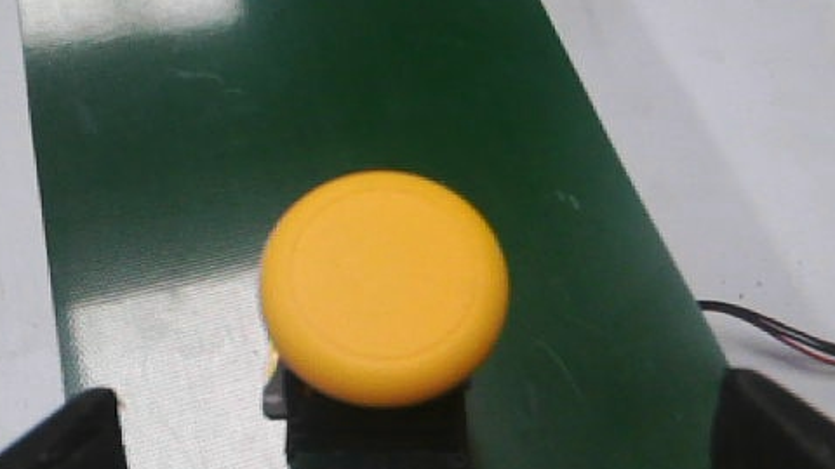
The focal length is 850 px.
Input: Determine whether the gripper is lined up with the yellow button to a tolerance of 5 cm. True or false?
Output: True
